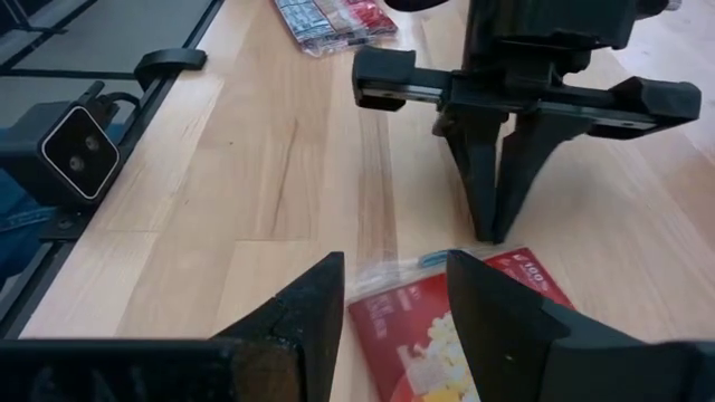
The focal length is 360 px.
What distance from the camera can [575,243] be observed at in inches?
8.23

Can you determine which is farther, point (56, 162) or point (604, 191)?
point (604, 191)

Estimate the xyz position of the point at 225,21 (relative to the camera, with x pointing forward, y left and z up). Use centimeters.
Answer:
(38.6, 14.3, 19.4)

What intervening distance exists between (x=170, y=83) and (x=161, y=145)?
83 mm

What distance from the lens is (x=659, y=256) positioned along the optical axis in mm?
205

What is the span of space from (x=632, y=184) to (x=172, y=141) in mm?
322

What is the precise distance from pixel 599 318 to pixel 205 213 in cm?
22.3

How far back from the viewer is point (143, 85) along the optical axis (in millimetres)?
325

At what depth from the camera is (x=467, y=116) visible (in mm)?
194

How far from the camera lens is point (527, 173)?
19.7 cm

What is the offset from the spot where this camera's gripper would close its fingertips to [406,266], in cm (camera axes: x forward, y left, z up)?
(8.8, -1.5, -1.6)

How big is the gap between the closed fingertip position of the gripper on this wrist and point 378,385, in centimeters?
7.8

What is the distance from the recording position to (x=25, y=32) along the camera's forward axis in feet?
6.703

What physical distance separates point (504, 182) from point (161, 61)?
0.302 m

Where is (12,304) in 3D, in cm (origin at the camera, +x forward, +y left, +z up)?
(17.9, 17.2, -5.0)

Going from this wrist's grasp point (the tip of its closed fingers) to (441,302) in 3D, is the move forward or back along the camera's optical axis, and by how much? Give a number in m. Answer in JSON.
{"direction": "forward", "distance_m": 0.075}

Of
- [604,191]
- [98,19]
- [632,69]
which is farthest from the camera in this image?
[98,19]

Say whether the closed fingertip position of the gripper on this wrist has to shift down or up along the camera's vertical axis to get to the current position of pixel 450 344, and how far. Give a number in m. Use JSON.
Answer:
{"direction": "down", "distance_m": 0.048}

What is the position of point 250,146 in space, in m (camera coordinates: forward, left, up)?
(0.258, 0.077, 0.040)

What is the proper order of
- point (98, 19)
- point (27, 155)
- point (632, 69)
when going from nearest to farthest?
point (27, 155), point (632, 69), point (98, 19)

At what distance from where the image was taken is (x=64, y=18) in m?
2.171

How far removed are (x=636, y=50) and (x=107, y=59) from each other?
89.74 inches

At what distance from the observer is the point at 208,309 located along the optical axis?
17.9 cm

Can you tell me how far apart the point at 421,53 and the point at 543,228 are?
216 millimetres

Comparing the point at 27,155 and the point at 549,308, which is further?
the point at 27,155

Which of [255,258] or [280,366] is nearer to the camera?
[280,366]

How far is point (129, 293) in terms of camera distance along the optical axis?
18.5 cm
